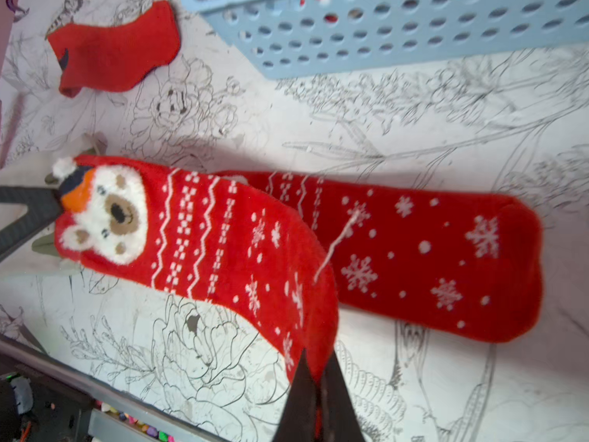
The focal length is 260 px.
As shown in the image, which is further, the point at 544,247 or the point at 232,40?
the point at 232,40

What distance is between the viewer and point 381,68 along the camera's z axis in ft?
0.63

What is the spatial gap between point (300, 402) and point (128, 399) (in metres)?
0.26

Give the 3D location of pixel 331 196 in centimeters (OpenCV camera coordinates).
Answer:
(2.7, -1.6, 18.2)

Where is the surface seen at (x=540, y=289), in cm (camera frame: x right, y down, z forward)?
(13.9, 3.6, 13.7)

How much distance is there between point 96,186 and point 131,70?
192 mm

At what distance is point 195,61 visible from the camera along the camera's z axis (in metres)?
0.27

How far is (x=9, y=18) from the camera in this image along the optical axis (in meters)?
0.48

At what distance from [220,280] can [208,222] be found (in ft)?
0.12

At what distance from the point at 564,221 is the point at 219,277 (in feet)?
0.70

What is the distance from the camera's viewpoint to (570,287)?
0.13m

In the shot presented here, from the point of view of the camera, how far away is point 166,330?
9.73 inches

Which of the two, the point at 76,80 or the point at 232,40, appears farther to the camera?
the point at 76,80

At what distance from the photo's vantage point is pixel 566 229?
0.450 feet

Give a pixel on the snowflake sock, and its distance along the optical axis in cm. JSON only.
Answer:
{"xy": [208, 243], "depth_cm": 17.5}

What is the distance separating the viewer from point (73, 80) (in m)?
0.29

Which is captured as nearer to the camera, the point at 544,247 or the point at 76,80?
the point at 544,247

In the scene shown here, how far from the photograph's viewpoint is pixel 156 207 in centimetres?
17.6
